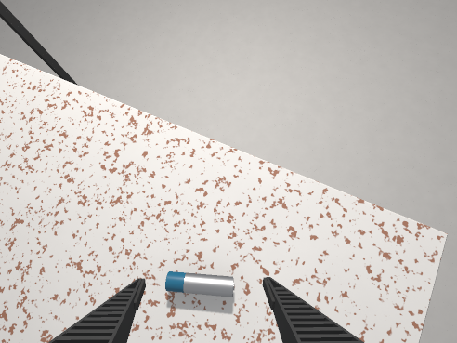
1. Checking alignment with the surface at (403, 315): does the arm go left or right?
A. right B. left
A.
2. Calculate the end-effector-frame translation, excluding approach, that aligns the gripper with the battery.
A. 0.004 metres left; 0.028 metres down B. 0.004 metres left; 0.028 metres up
A.
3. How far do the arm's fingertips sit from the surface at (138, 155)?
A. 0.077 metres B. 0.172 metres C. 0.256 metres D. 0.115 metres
B.
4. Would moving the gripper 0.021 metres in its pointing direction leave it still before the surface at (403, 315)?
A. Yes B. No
B.
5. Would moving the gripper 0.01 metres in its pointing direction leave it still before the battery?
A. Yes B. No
A.
